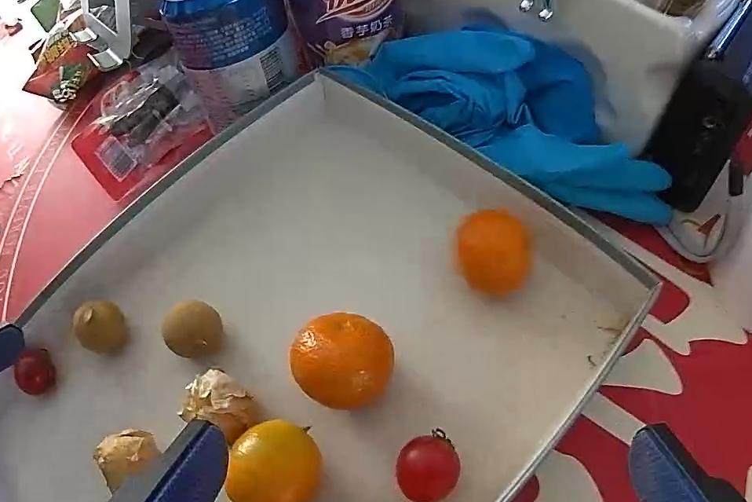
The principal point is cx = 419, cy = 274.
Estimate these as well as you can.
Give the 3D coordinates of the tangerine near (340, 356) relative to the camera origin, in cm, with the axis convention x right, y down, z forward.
(-3.0, 2.5, 16.5)

